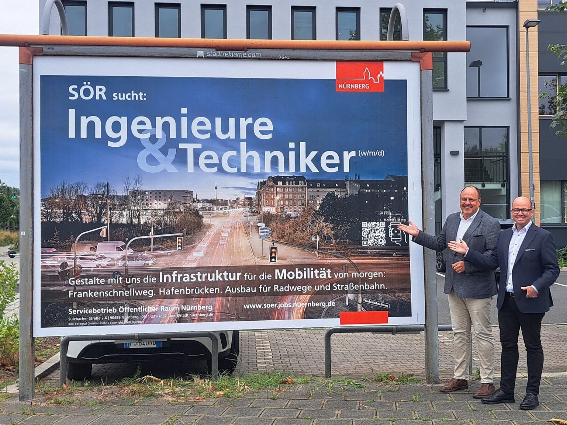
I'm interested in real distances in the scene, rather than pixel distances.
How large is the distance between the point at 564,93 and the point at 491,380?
5.57 meters

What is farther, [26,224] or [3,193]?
[3,193]

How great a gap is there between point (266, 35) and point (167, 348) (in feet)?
68.9

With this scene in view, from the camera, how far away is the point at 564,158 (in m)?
24.8

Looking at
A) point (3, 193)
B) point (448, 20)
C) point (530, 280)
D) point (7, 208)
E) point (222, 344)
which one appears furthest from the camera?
point (3, 193)

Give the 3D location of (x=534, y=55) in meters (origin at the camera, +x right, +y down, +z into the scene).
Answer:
(10.90, -6.83, 24.93)

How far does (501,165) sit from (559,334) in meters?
17.5

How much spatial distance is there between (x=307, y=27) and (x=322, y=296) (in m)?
21.2

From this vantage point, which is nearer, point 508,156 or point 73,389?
point 73,389

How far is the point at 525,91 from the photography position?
82.9ft

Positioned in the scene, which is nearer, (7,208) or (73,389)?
(73,389)

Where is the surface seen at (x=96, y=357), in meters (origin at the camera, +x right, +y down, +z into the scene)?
(-1.94, 1.50, 5.84)

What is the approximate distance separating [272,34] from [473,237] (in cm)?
2085

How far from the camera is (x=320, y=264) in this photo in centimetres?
554

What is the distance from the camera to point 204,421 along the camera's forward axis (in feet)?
15.0

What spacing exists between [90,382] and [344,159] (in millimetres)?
3529

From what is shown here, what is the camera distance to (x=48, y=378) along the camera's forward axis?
6640mm

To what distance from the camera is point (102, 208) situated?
5267mm

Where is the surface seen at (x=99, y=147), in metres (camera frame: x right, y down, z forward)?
(-1.73, -0.61, 5.30)

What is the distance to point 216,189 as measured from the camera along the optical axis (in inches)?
214

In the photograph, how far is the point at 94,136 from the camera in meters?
5.30

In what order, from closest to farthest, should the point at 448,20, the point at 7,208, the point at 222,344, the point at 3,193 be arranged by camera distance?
the point at 222,344 → the point at 448,20 → the point at 7,208 → the point at 3,193

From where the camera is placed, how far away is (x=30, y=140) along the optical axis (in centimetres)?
518
